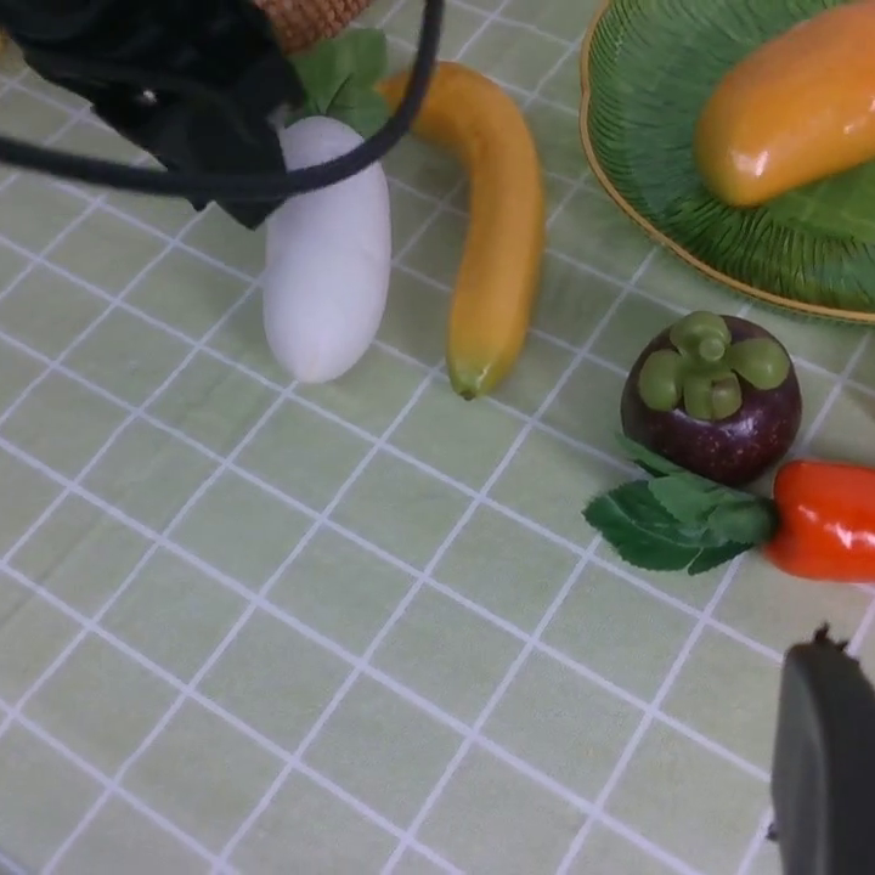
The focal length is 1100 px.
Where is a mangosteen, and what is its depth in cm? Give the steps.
Location: (712, 393)
Endpoints: (640, 356), (796, 434)
Size in the image = √((796 − 640)² + (434 − 356)²) = 174 px
Physical size ≈ 6.2 cm
Depth = focal length × physical size / size in the image = 1100 × 6.2 / 174 = 39.2 cm
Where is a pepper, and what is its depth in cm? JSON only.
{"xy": [858, 524], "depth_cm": 37.3}
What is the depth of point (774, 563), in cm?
40.2
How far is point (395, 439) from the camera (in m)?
0.45
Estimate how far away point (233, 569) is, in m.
0.42
